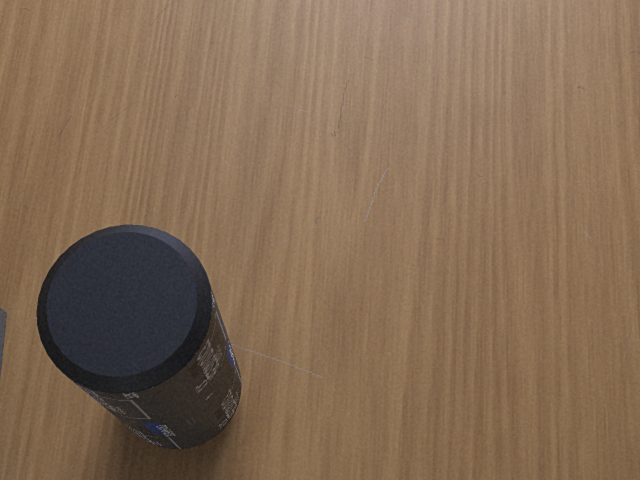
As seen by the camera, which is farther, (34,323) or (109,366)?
(34,323)

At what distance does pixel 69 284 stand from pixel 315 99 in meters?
0.21

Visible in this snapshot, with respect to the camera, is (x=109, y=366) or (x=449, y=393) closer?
(x=109, y=366)

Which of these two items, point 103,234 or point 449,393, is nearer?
point 103,234

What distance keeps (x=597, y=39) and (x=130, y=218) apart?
249mm

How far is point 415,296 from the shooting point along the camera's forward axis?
415 millimetres

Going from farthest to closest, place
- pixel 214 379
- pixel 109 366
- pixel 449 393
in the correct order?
pixel 449 393
pixel 214 379
pixel 109 366

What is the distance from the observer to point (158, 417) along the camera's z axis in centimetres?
31.2

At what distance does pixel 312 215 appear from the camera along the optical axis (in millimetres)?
428

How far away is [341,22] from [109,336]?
250 millimetres

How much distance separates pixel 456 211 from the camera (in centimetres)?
43.0

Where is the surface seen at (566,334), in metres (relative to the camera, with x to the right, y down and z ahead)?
(0.110, 0.042, 0.410)

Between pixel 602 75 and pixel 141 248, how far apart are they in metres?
0.28

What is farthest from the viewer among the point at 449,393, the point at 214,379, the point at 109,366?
the point at 449,393

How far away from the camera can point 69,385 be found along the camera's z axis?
0.40m

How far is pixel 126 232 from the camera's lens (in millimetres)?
282

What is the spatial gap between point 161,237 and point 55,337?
43 millimetres

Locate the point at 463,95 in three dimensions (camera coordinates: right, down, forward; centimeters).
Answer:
(7.1, -7.1, 45.1)

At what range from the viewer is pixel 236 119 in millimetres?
445

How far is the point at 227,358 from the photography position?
0.33 m

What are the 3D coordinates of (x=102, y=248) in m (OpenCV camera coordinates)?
(-0.066, 0.003, 0.280)

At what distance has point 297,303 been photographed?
1.357 feet

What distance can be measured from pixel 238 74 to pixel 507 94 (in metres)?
0.13
